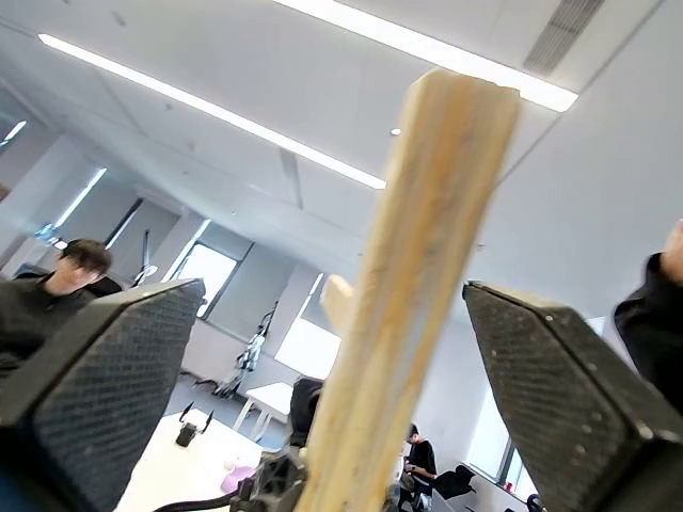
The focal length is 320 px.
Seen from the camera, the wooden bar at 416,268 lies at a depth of 5 inches.
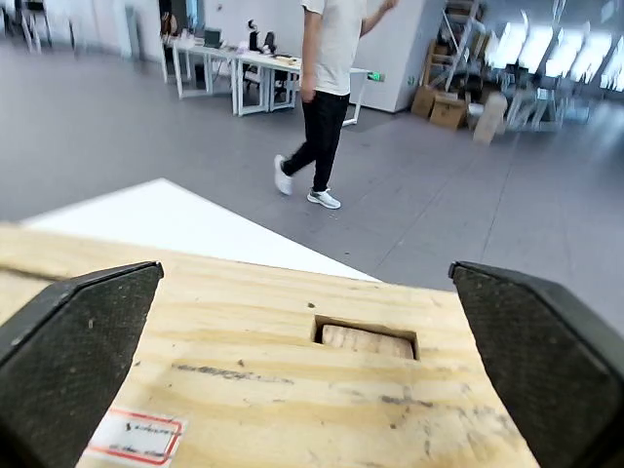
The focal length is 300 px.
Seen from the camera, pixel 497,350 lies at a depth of 3 inches.
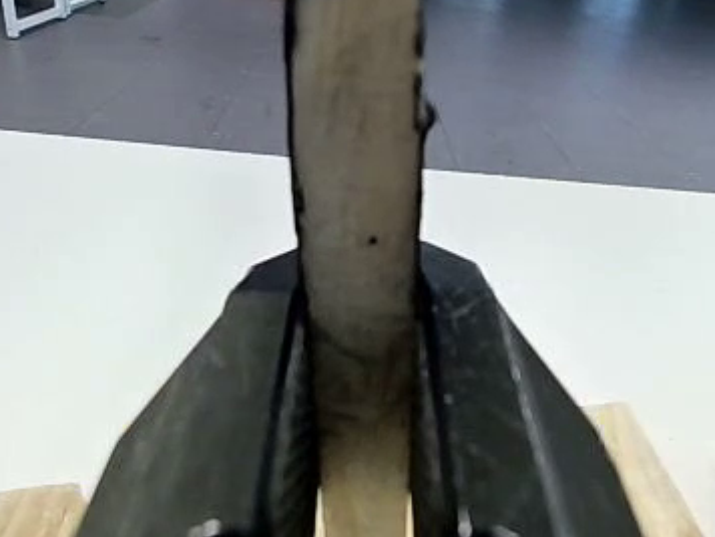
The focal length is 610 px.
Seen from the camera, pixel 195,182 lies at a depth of 16 inches.
